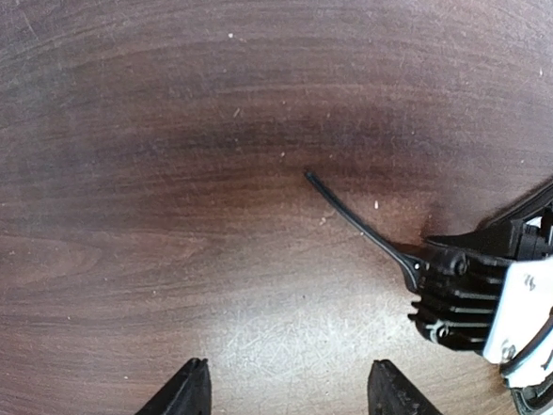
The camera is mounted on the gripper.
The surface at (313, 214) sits 202 millimetres from the camera.
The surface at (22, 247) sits 177 millimetres from the camera.
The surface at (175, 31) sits 189 millimetres from the camera.
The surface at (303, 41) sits 200 millimetres from the camera.
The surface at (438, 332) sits 91 millimetres from the camera.
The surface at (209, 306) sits 194 millimetres from the camera.
